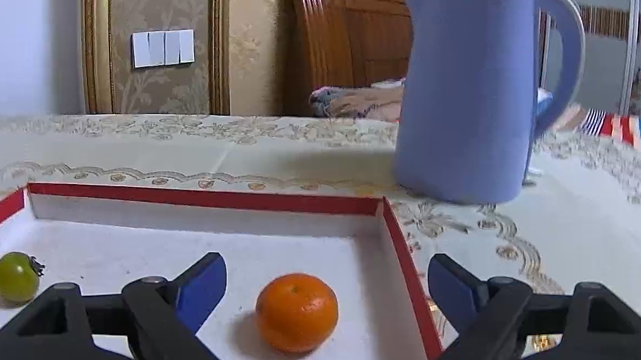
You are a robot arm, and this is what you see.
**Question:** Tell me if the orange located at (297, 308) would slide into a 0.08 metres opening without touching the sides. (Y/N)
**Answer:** Y

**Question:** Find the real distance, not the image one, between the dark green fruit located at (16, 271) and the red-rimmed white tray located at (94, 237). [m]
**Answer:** Estimated: 0.096 metres.

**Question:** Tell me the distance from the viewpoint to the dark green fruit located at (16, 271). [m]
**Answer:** Around 0.196 metres.

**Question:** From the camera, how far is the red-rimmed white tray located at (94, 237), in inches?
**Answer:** Depth: 11.4 inches.

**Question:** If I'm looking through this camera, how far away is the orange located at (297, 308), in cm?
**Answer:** Maybe 19.4 centimetres.

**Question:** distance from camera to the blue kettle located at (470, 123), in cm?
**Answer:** Estimated at 37.5 centimetres.

